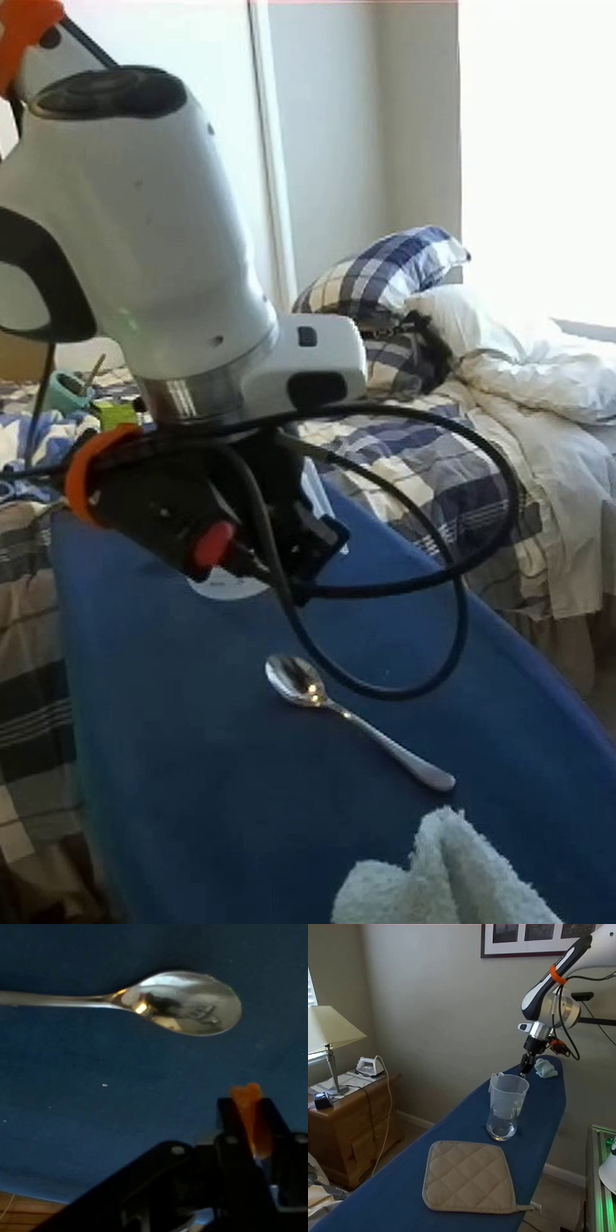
From the lens, the orange strip at (254, 1119) is about 6.2 inches away.
Judging by eye, the point at (97, 964) is 7.2 inches from the camera.
In camera coordinates, the slim silver metal spoon at (50, 1000) has a depth of 7.4 inches.
The distance between the lens and the blue cloth-covered counter at (50, 1061) is 8.3 inches.
Of the point at (289, 1019) and the point at (235, 1107), the more remote from the camera is the point at (289, 1019).
